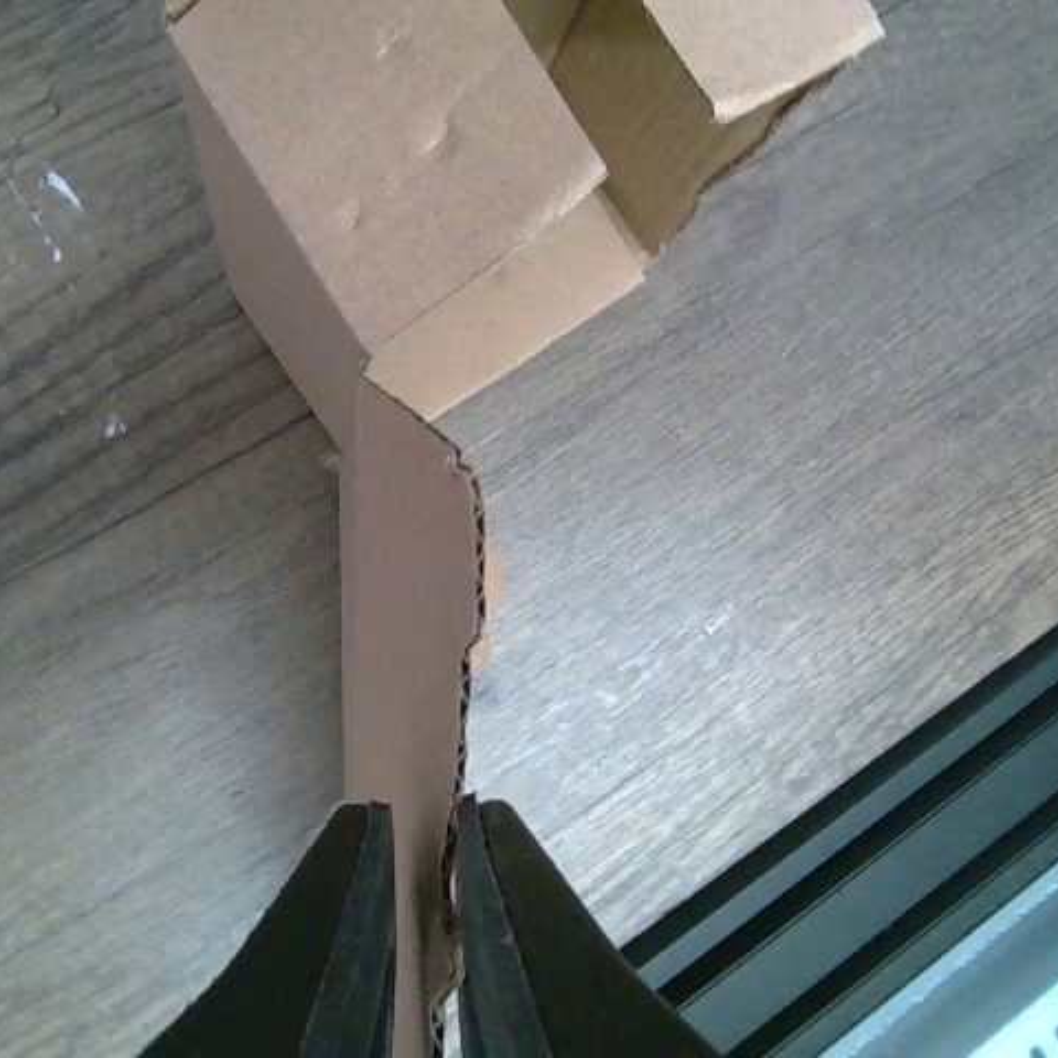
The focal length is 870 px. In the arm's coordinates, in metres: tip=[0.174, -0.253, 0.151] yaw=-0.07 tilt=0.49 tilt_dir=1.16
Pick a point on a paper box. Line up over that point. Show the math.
Paper box: at (444, 177)
Where the gripper would land: (335, 679)
Error right in the image ≈ 0.006 m
Error up in the image ≈ 0.085 m
Image right, in the arm's axes = (cos(yaw), sin(yaw)) = (cos(-0.07), sin(-0.07)) = (0.998, -0.070)
Image up, in the arm's axes = (-sin(yaw), cos(yaw)) = (0.070, 0.998)
Move = error right · image right + error up · image up = 0.006 · (0.998, -0.070) + 0.085 · (0.070, 0.998) = (0.012, 0.084) m
New position = tip + move = (0.174, -0.253) + (0.012, 0.084) = (0.186, -0.169) m
Distance to move = √(0.012² + 0.084²) = 0.085 m
Lined up already (within 0.02 m)? 0.085 ≥ 0.02, so no
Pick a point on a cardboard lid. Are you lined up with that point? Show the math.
Cardboard lid: at (408, 137)
Where the gripper would land: (335, 679)
Error right in the image ≈ 0.002 m
Error up in the image ≈ 0.090 m
Image right, in the arm's axes = (cos(yaw), sin(yaw)) = (cos(-0.07), sin(-0.07)) = (0.998, -0.070)
Image up, in the arm's axes = (-sin(yaw), cos(yaw)) = (0.070, 0.998)
Move = error right · image right + error up · image up = 0.002 · (0.998, -0.070) + 0.090 · (0.070, 0.998) = (0.008, 0.090) m
New position = tip + move = (0.174, -0.253) + (0.008, 0.090) = (0.182, -0.163) m
Distance to move = √(0.008² + 0.090²) = 0.090 m
Lined up (within 0.02 m)? 0.090 ≥ 0.02, so no
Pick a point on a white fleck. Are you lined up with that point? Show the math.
White fleck: at (56, 181)
Where the gripper would land: (335, 679)
Error right in the image ≈ -0.073 m
Error up in the image ≈ 0.132 m
Image right, in the arm's axes = (cos(yaw), sin(yaw)) = (cos(-0.07), sin(-0.07)) = (0.998, -0.070)
Image up, in the arm's axes = (-sin(yaw), cos(yaw)) = (0.070, 0.998)
Move = error right · image right + error up · image up = -0.073 · (0.998, -0.070) + 0.132 · (0.070, 0.998) = (-0.064, 0.137) m
New position = tip + move = (0.174, -0.253) + (-0.064, 0.137) = (0.110, -0.116) m
Distance to move = √((-0.064)² + 0.137²) = 0.151 m
Lined up (within 0.02 m)? 0.151 ≥ 0.02, so no
